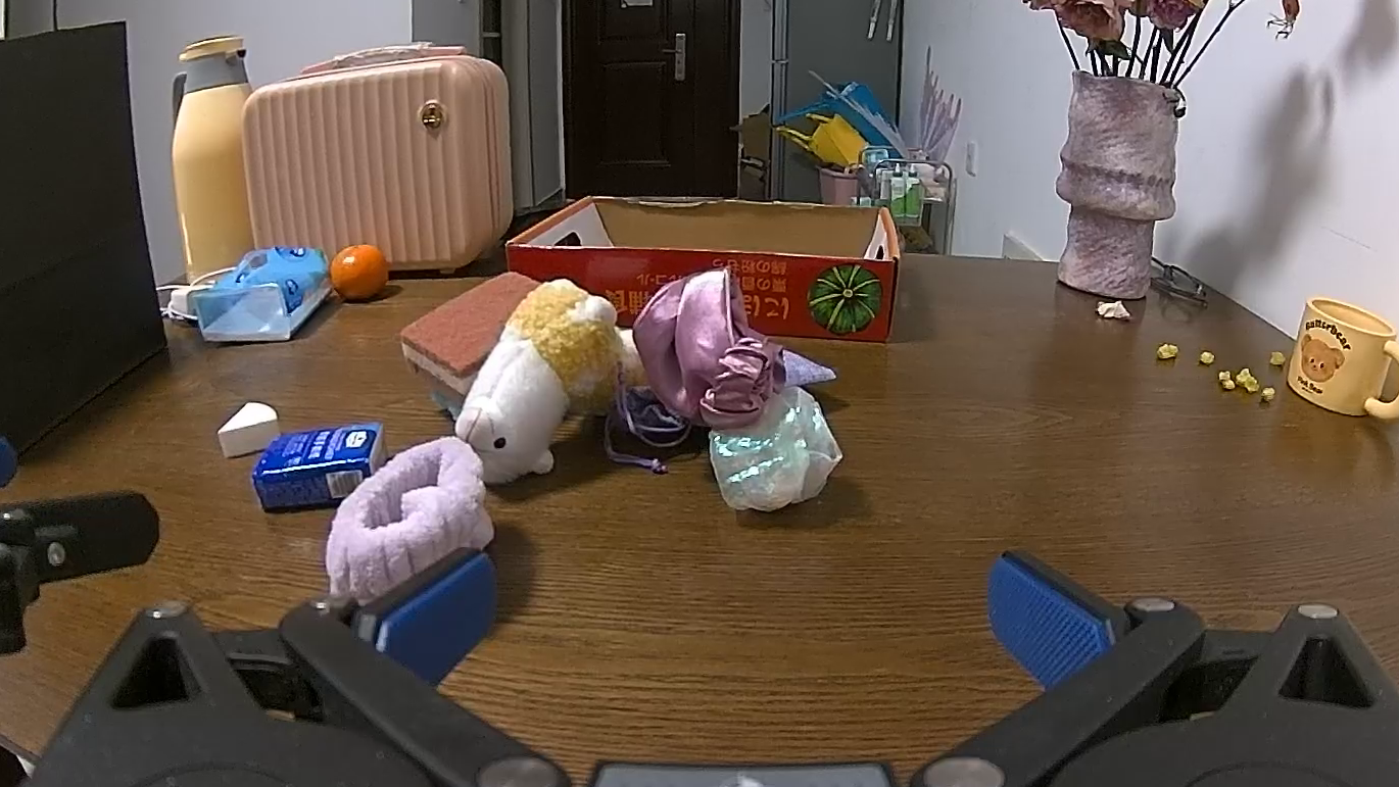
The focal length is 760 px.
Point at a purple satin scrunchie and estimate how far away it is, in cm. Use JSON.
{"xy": [711, 365], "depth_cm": 38.2}
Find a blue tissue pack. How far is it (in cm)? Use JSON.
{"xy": [314, 468], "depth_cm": 36.9}
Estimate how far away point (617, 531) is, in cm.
37.7
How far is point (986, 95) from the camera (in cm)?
190.3
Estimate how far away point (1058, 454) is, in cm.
45.3
